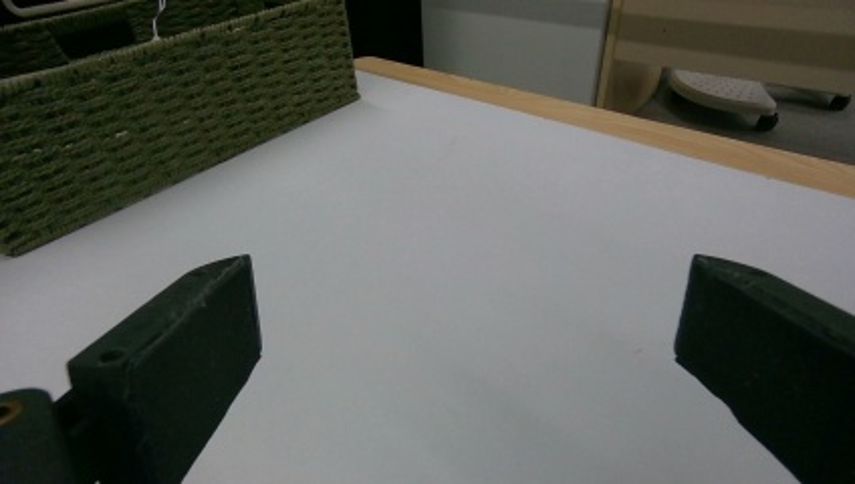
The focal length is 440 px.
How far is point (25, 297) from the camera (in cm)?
31.2
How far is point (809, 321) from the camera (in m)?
0.07
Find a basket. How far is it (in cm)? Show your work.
Position in the image: (130, 117)
Edge pixels: (149, 42), (185, 177)
Apparent size = √((185 - 149)² + (177 - 42)²) = 140 px
True size ≈ 11.7 cm
Distance from the camera = focal length × true size / apparent size = 440 × 11.7 / 140 = 36.8 cm
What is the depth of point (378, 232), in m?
0.33
